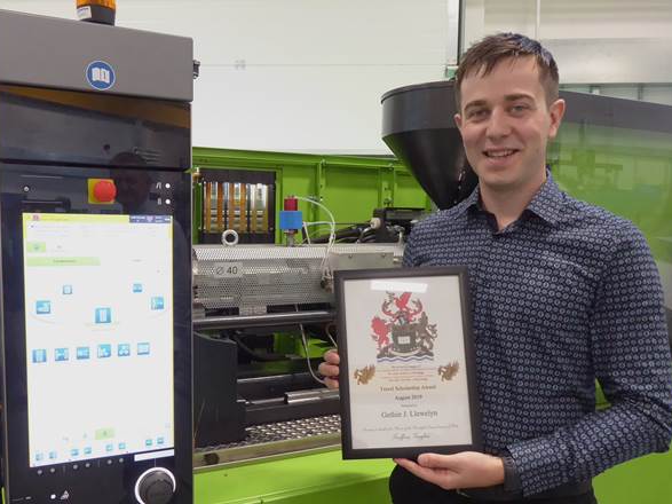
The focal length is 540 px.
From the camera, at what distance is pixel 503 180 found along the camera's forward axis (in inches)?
38.9

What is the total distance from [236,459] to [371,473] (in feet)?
1.05

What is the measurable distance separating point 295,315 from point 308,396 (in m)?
0.27

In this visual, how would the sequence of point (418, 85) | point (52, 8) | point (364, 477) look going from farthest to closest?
point (52, 8), point (418, 85), point (364, 477)

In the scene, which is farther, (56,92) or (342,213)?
(342,213)

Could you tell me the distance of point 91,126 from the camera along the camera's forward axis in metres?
0.89

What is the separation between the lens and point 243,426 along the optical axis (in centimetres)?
134

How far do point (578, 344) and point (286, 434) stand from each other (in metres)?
0.79

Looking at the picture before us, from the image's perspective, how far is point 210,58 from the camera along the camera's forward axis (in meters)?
4.29

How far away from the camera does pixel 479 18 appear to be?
13.0 ft

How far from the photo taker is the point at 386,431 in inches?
38.1

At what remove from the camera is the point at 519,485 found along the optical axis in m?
0.88

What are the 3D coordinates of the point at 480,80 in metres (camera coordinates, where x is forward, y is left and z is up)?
(0.97, -0.26, 0.31)

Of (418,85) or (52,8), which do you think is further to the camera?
(52,8)

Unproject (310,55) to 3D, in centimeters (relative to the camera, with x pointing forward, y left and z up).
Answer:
(440, 21, 160)

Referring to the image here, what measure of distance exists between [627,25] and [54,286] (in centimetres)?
506

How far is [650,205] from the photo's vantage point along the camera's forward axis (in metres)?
1.73

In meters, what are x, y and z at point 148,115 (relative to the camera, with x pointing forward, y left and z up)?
(0.93, 0.32, 0.24)

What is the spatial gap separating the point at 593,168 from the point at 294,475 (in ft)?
4.03

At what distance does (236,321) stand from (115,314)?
48 cm

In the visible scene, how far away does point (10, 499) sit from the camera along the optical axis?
0.87 m

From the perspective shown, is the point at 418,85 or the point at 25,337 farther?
the point at 418,85

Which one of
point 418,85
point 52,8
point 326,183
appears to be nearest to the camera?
point 418,85
